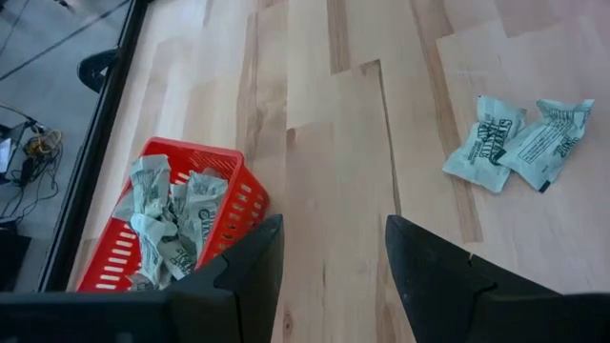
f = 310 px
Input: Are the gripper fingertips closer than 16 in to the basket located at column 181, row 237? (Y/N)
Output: Y
